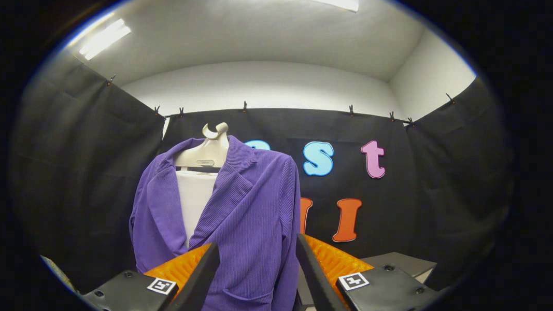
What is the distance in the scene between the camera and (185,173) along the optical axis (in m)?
0.377

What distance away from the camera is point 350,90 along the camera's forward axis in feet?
6.170

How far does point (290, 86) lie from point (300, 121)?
0.949 meters

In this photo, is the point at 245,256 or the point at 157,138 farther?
the point at 157,138

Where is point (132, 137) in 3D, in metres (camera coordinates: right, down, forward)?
(-0.958, -0.179, 0.841)

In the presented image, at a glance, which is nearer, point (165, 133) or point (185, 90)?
point (165, 133)

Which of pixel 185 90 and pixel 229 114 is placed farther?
pixel 185 90

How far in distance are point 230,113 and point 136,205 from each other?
3.476 ft

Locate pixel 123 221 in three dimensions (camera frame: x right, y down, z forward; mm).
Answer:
(-898, 416, 609)

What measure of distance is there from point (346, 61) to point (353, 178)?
197.0 cm

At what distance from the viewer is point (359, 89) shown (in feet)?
6.246

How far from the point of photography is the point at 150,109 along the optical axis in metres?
1.039

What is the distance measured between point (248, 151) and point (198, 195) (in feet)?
0.539

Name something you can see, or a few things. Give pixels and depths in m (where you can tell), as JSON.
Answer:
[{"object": "pocket", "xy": [247, 294], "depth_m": 0.232}, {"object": "pale hanger", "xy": [211, 146]}, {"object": "purple jacket", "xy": [244, 229], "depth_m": 0.304}, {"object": "white board", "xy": [195, 198], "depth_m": 0.340}, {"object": "small square black-and-white marker", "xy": [161, 285]}]

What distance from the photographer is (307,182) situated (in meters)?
0.986

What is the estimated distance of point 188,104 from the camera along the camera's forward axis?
175.7cm

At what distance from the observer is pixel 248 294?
9.14 inches

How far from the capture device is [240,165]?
36.7cm
